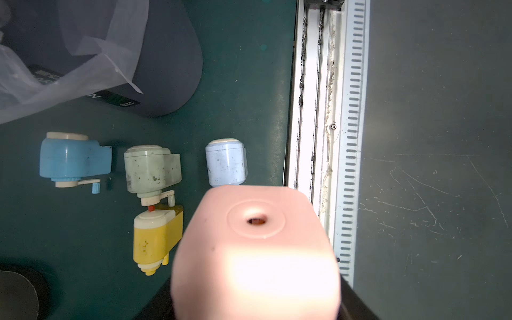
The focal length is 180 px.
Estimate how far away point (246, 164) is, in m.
0.295
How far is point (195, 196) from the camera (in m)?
0.338
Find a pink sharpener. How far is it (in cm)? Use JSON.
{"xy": [254, 249], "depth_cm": 5.8}
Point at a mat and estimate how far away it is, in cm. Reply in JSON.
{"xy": [235, 55], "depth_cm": 33.7}
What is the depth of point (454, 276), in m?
0.316
